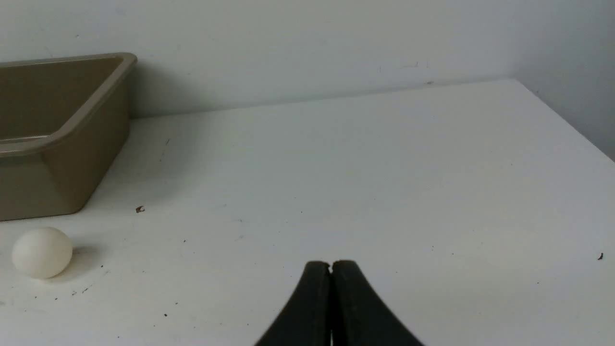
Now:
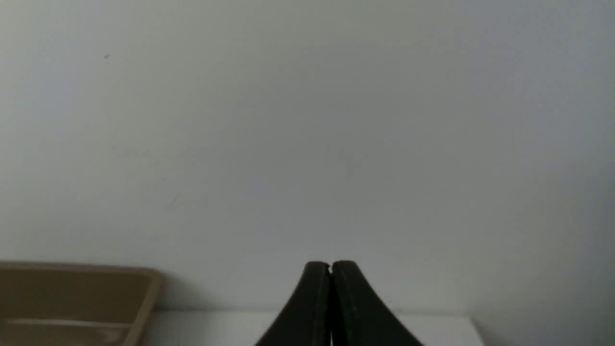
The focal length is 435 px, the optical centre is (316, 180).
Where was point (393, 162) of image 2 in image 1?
out of view
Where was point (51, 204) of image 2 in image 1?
out of view
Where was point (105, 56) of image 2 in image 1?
out of view
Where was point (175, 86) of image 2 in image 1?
out of view
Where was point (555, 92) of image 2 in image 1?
out of view
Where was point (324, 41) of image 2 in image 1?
out of view
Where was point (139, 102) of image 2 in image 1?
out of view
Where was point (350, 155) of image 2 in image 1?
out of view
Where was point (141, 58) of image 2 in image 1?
out of view
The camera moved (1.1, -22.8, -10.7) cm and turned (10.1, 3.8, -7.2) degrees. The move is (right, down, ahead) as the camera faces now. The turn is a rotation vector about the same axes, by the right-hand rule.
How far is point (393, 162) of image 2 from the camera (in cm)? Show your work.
In image 1: out of view, so can't triangulate
Depth by eye ≈ 58.5 cm
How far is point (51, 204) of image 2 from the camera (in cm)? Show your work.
In image 1: out of view, so can't triangulate
Depth by eye ≈ 58.8 cm
